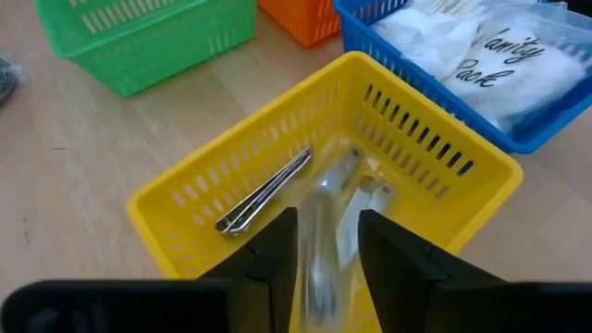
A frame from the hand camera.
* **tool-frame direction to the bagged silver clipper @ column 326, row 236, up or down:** down
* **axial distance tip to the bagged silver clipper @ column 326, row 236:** 54 millimetres
